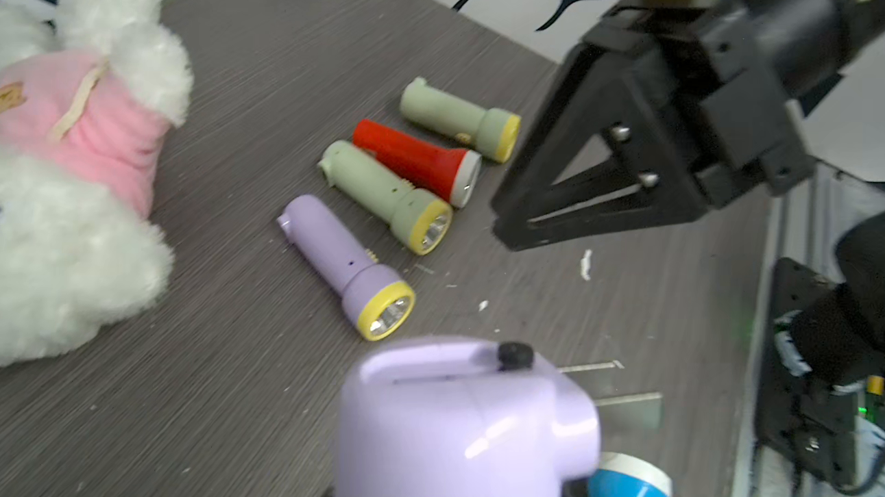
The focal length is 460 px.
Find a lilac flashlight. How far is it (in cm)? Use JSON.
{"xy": [371, 288], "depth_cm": 31.2}
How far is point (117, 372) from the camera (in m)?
0.293
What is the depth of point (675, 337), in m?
0.392
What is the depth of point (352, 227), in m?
0.396
